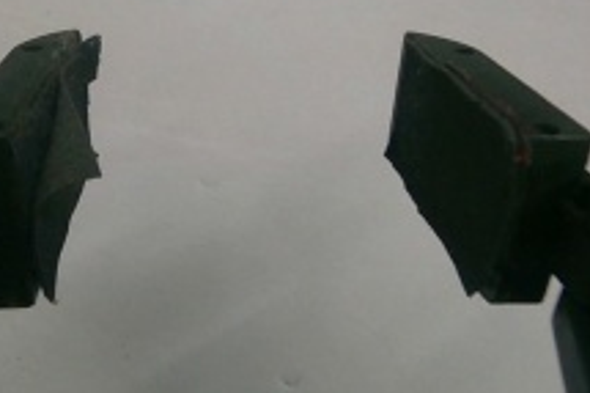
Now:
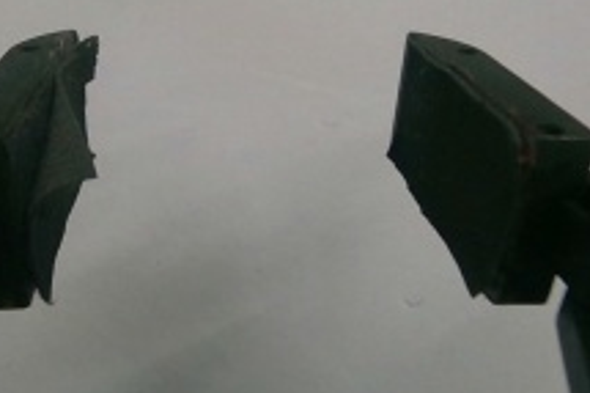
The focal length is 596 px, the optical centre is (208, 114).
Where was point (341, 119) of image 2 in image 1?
[223, 180]
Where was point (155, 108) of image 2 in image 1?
hidden
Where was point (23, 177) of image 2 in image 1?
on the gripper
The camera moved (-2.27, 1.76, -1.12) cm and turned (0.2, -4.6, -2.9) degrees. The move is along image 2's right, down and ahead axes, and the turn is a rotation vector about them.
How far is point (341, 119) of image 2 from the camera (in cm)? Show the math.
Same point in image 1: (223, 180)
Lens distortion: small
Without the rotation = (223, 180) rotated by (-0.2, 4.6, 2.9) degrees = (268, 184)
Disparity in x = 268 − 341 = -73 px
Pixels from centre = 268 − 208 = 60 px
Depth = (focal length × move right − pixels from centre × move ahead) / disparity = (596 × (-2.27) − 60 × (-1.12)) / (-73) = (-1352.92 − (-67.2)) / (-73) = -1285.72 / (-73) = 17.6 cm
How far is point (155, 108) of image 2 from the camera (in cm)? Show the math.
Same point in image 1: hidden, so can't triangulate
Estimated depth ≈ 17.4 cm
